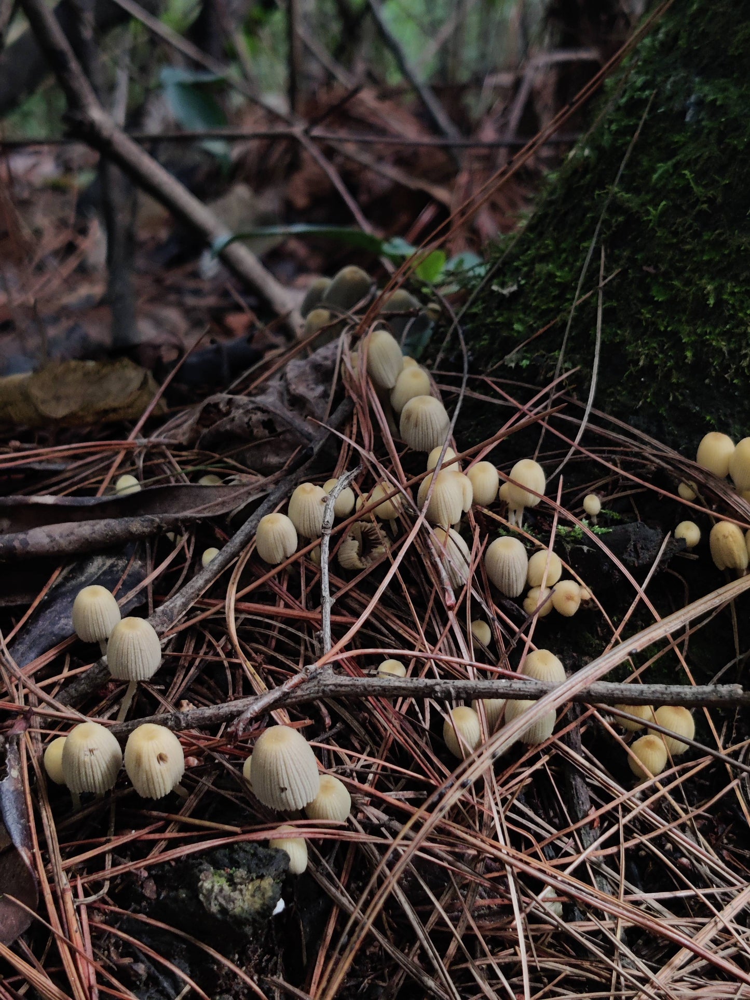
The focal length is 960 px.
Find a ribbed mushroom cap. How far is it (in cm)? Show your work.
Position in the image: (284, 769)
Endpoints: (276, 726), (292, 808)
Size in pixels = sqrt((292 - 276)^2 + (808 - 726)^2) = 84 px
Real size: about 1.6 cm
Depth = focal length * real size / size in pixels = 960 * 1.6 / 84 = 18.3 cm
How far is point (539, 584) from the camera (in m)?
0.227
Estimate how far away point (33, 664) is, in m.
0.219
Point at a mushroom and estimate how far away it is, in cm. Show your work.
Position in the image: (132, 656)
Endpoints: (121, 721), (137, 618)
Size in pixels = sqrt((137 - 121)^2 + (721 - 618)^2) = 104 px
Real size: about 2.2 cm
Depth = focal length * real size / size in pixels = 960 * 2.2 / 104 = 20.3 cm
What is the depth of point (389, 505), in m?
0.236
